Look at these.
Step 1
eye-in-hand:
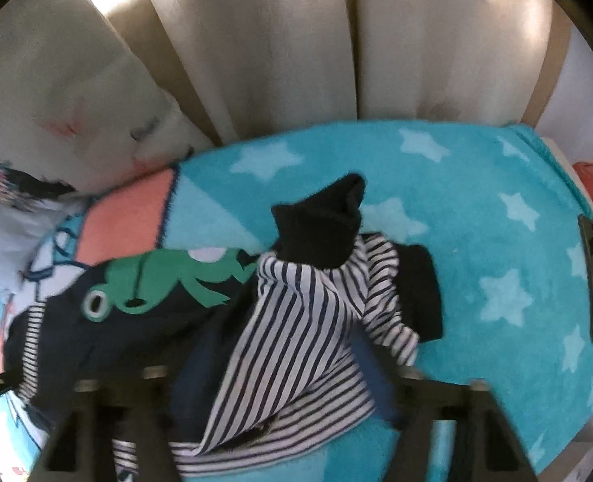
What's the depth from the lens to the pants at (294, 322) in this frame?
106 millimeters
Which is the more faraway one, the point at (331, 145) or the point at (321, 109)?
the point at (321, 109)
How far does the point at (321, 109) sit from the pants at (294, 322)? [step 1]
193 millimeters
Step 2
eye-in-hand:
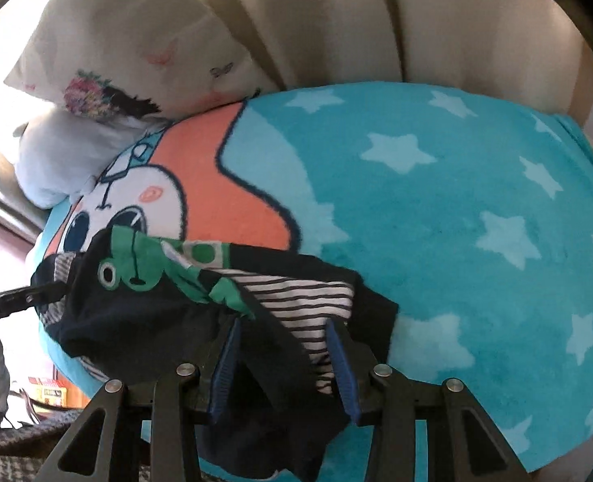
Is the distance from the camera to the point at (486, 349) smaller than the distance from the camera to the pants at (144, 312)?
yes
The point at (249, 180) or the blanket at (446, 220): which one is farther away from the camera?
the point at (249, 180)
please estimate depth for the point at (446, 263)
158 millimeters
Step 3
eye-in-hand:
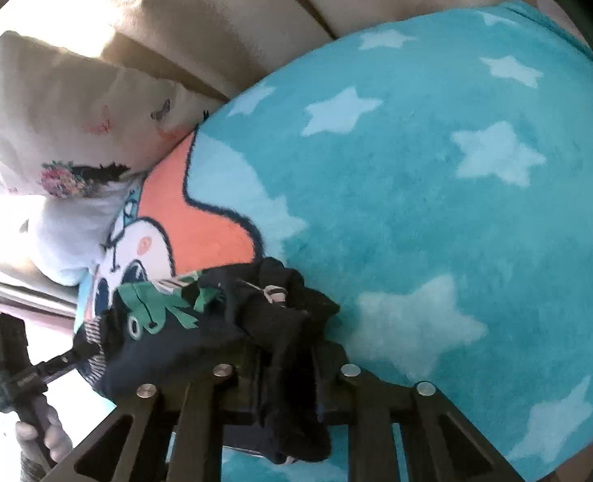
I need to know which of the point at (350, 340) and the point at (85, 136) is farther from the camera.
the point at (85, 136)
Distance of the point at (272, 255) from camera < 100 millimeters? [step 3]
no
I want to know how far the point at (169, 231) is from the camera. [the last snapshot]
256 millimeters
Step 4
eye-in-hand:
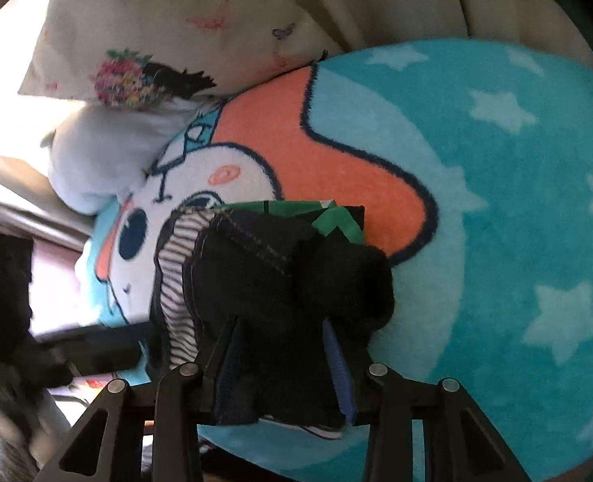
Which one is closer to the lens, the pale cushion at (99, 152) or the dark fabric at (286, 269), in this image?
the dark fabric
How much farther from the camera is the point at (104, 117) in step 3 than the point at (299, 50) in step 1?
32 millimeters
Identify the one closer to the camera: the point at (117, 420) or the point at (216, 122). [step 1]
the point at (117, 420)
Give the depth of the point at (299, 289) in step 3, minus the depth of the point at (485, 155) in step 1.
-36 millimeters
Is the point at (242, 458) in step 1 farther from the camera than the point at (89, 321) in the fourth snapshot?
no
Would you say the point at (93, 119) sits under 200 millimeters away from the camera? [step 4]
no
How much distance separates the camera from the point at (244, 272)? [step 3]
141 millimeters
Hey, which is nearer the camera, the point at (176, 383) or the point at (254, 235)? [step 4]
the point at (176, 383)
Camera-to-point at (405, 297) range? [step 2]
158 millimeters
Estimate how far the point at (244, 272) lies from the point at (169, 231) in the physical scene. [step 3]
164 millimeters
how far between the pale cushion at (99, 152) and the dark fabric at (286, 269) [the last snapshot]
390 millimeters
